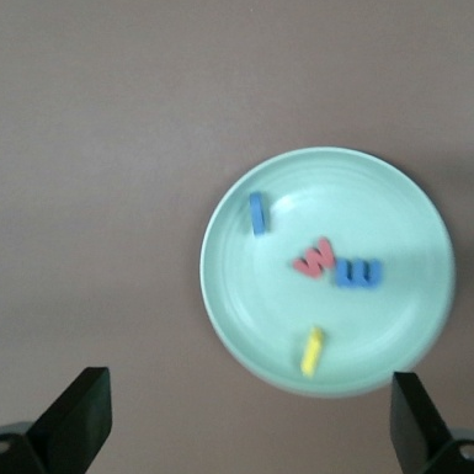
alignment offset from the gripper axis to the green plate @ (342, 196): right by 2.3 inches, up by 2.2 inches
